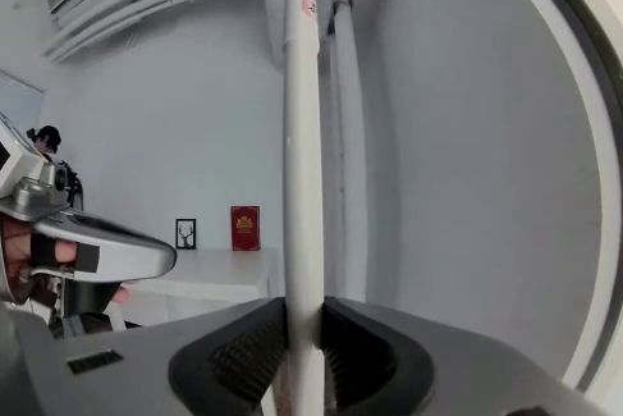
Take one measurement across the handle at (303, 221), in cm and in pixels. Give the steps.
True size ~ 1.9 cm
Endpoints: (284, 223), (322, 221)
Size in pixels = sqrt((322 - 284)**2 + (223 - 221)**2) = 38 px
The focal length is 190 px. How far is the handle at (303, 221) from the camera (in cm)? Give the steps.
Distance = focal length * true size / size in pixels = 190 * 1.9 / 38 = 9.5 cm
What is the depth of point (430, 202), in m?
0.559
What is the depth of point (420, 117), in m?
0.567
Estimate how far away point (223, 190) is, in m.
1.189
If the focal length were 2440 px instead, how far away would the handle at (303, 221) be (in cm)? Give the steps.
Distance = focal length * true size / size in pixels = 2440 * 1.9 / 38 = 122.0 cm
